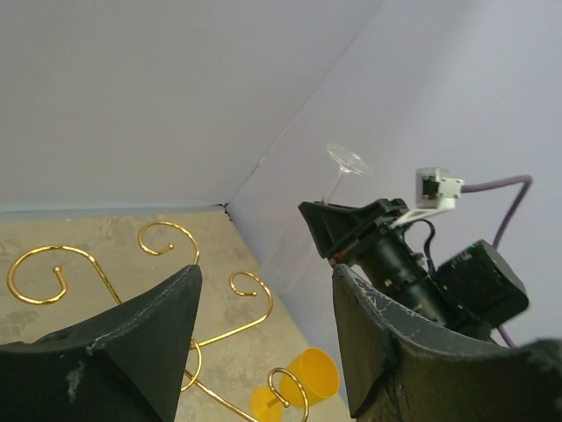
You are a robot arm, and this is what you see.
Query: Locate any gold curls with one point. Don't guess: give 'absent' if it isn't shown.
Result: (168, 237)
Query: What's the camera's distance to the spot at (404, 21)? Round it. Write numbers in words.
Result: Seventy-one centimetres
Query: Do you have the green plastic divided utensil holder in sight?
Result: No
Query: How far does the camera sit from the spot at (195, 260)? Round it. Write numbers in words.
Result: Seventy-two centimetres
